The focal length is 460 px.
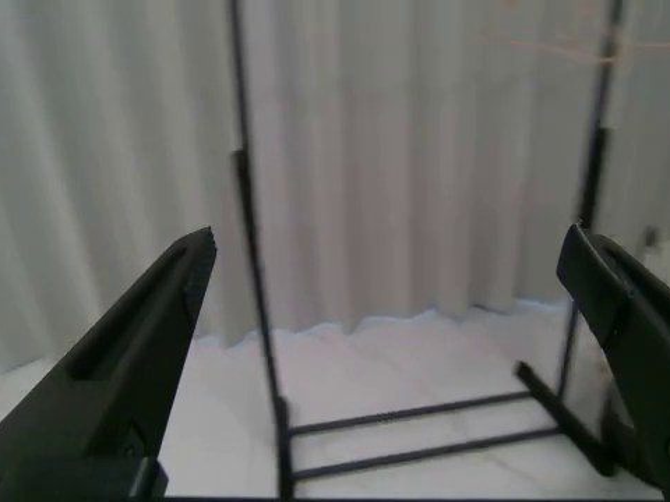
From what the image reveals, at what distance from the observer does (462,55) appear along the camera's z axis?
4.483 ft

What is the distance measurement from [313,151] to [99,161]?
2.076ft

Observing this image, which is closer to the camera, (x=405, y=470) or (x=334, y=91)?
(x=405, y=470)

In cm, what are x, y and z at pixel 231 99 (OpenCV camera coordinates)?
(-30.2, -44.3, 133.3)

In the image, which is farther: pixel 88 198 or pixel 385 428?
pixel 88 198

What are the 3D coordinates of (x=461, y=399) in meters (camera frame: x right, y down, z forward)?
(0.357, 0.420, 1.257)

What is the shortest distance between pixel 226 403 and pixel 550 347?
1040mm

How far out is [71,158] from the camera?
1316 mm

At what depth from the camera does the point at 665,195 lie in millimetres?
1634

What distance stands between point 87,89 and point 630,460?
5.435ft

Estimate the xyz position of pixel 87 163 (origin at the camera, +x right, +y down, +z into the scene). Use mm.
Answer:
(-722, -255, 1342)

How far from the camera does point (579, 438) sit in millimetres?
1055

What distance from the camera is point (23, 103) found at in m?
1.25

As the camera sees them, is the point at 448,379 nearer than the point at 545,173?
Yes

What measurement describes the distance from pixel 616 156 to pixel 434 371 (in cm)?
99.2

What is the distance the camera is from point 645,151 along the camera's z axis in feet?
5.13

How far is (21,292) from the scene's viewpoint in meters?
1.40

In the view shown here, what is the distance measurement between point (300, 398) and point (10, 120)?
43.77 inches

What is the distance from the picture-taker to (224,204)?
4.713 feet

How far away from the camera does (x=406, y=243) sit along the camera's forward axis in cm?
155.2

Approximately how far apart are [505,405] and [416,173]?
0.76 meters

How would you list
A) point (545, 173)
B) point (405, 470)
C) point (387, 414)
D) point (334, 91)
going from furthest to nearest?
1. point (545, 173)
2. point (334, 91)
3. point (387, 414)
4. point (405, 470)

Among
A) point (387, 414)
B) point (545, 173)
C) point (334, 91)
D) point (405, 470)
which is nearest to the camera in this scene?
point (405, 470)
